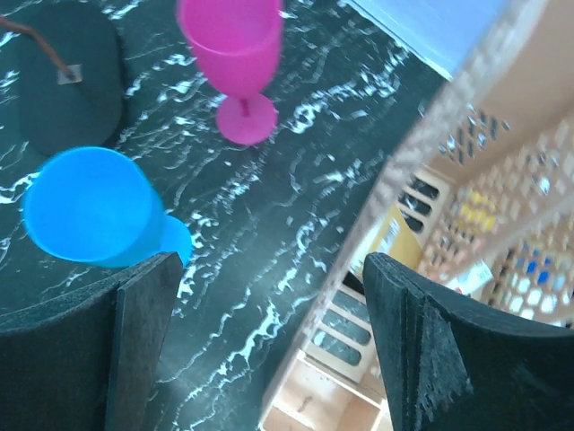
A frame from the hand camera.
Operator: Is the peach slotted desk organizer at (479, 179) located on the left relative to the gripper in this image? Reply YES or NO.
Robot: NO
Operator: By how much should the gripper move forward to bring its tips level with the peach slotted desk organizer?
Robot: about 17.0 cm
